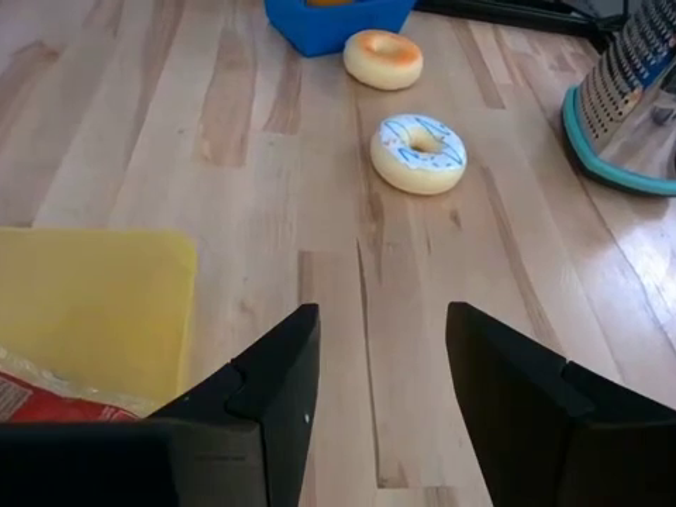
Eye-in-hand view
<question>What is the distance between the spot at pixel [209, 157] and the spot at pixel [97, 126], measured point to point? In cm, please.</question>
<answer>9.5</answer>
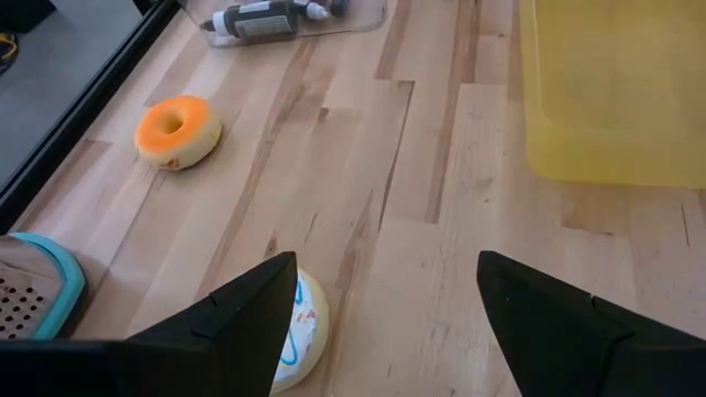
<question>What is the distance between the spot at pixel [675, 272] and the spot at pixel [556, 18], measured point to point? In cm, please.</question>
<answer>27.7</answer>
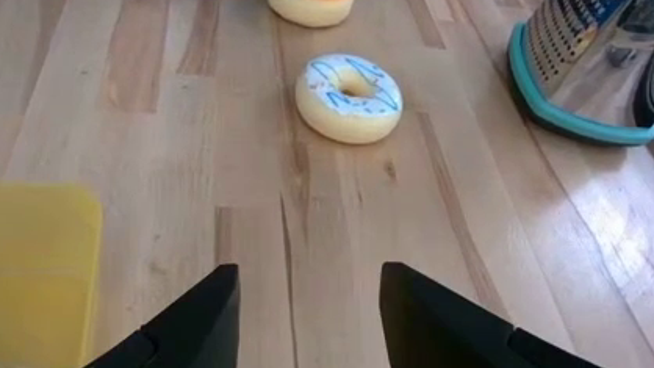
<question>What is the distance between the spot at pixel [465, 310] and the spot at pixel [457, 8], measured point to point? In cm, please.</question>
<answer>54.4</answer>
